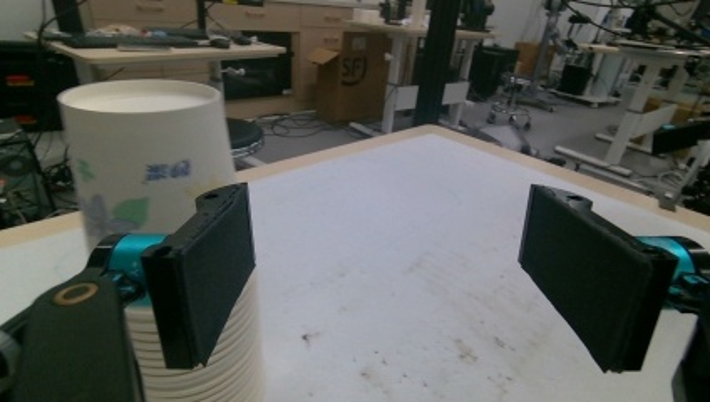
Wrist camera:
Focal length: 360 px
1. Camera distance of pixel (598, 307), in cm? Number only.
7.5
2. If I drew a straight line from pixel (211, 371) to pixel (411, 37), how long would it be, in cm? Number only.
241.0
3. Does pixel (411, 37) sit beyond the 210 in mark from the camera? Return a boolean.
False
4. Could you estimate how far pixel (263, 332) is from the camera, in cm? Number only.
26.6
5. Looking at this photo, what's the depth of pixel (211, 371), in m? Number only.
0.166
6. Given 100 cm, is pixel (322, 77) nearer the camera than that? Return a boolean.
False
